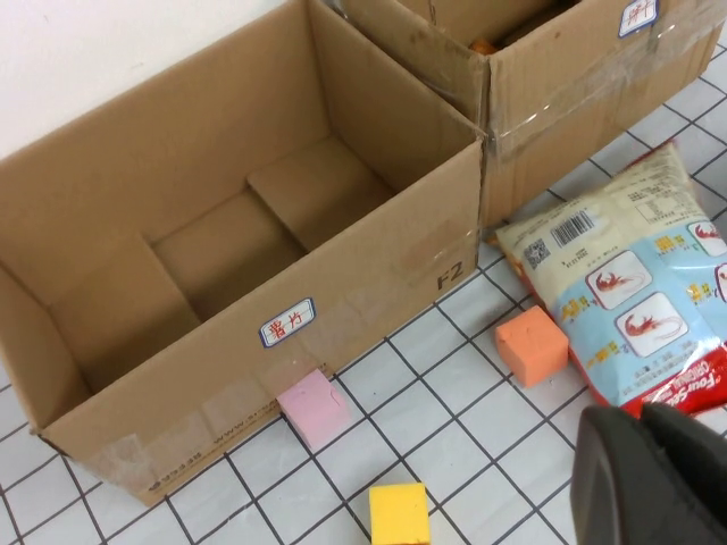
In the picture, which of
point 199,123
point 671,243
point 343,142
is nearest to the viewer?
point 671,243

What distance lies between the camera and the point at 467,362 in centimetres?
51.6

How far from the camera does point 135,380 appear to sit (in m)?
0.368

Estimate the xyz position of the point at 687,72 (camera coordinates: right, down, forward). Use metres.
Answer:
(0.288, -0.184, 0.606)

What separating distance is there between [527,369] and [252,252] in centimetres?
24.3

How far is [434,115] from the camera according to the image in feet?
1.504

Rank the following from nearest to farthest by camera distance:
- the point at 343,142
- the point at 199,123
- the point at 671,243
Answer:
the point at 671,243, the point at 199,123, the point at 343,142

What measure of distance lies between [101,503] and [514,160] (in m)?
0.385

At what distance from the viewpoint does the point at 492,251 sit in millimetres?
569

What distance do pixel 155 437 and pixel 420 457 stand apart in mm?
181

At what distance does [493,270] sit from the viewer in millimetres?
558

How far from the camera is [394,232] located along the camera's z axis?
0.426 m

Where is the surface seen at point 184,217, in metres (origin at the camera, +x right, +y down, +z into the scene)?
(-0.151, -0.055, 0.593)

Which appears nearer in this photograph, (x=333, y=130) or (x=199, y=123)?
(x=199, y=123)

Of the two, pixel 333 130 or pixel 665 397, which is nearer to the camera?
pixel 665 397

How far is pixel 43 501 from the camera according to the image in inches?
19.58

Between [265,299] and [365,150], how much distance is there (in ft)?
0.791

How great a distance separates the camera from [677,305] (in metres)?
0.450

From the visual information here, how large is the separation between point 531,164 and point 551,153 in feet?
0.077

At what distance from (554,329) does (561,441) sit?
77mm

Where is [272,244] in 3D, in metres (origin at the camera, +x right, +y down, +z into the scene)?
(-0.073, -0.031, 0.575)

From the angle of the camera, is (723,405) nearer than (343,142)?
Yes

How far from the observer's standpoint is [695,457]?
9.3cm
